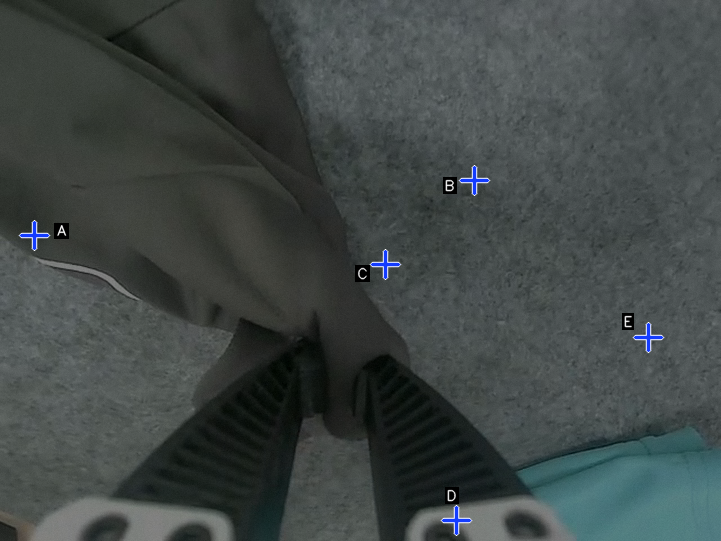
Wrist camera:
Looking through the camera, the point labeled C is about 0.233 m away.
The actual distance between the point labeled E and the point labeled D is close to 0.225 m.
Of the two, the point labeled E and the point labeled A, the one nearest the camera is the point labeled A.
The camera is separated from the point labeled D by 0.074 m.
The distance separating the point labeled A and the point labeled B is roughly 0.181 m.
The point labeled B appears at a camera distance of 0.226 m.
